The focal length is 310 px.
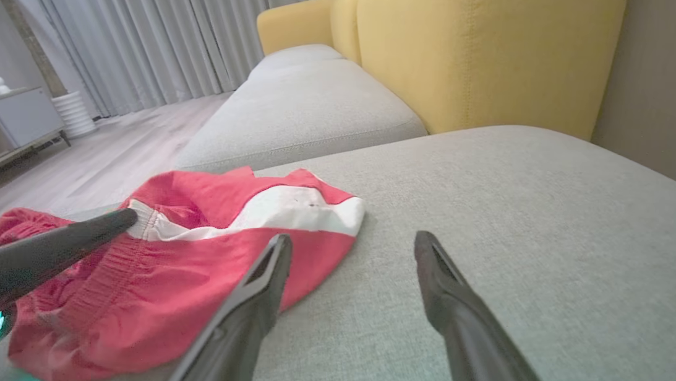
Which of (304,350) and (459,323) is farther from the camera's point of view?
(304,350)

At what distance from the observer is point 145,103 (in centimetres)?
346.3

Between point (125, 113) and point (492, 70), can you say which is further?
point (125, 113)

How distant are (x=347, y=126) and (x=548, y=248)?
0.491m

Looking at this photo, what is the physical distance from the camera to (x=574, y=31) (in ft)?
1.640

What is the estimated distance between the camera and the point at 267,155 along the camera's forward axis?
0.632 meters

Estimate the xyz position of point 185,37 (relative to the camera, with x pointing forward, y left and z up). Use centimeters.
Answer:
(325.1, 154.4, 154.1)

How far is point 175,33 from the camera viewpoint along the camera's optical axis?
3227 mm

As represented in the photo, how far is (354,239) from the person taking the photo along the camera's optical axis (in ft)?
0.768

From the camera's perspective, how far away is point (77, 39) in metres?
3.141

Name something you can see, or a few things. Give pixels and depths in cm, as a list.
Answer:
- garment (200, 261): 17.9 cm
- yellow backrest (484, 44): 51.4 cm

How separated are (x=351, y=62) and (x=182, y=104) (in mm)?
2591

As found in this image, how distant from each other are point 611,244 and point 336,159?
1.006 feet

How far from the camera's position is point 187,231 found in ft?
0.621

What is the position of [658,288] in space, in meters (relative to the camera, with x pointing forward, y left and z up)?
(0.173, -0.202, -0.061)

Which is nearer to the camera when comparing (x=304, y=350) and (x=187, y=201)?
(x=304, y=350)

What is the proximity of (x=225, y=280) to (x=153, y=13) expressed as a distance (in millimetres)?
3865

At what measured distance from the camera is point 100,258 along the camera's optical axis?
17.2 cm
